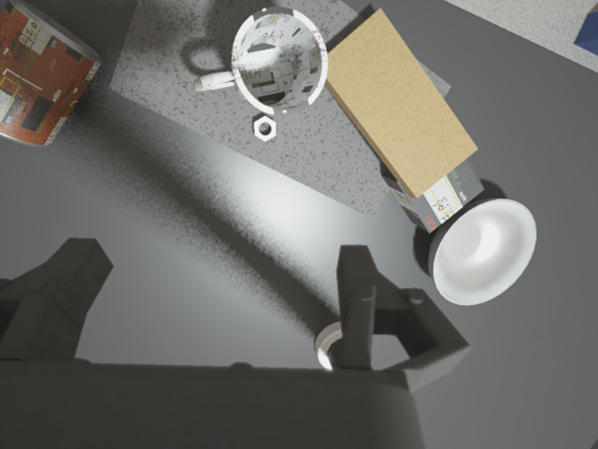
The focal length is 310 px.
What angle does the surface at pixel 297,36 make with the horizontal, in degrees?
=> 89
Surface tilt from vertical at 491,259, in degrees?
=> 51
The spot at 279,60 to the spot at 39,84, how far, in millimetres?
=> 238
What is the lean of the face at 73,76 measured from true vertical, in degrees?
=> 30
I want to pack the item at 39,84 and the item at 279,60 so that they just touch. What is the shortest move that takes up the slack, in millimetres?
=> 93
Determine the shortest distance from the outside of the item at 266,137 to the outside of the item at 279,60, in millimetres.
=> 7
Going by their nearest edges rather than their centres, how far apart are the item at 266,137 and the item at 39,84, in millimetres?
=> 164
